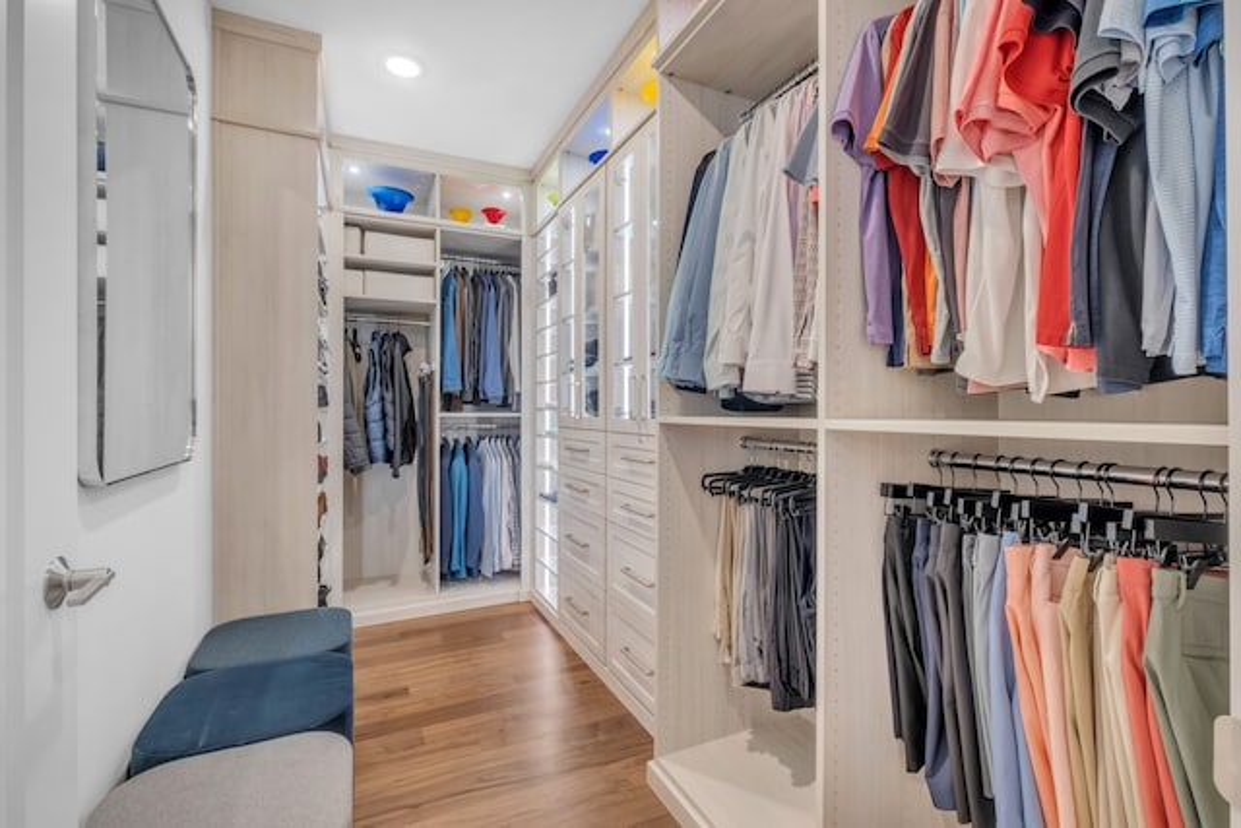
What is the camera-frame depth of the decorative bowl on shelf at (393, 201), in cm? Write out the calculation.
Opposite edges: (367, 192), (414, 199)
Real size across the line of sight ≈ 25.0 cm
Apparent size = √((414 − 367)² + (199 − 192)²) = 48 px
Focal length ≈ 580 px
Depth = focal length × real size ÷ apparent size = 580 × 25.0 ÷ 48 = 302.1 cm
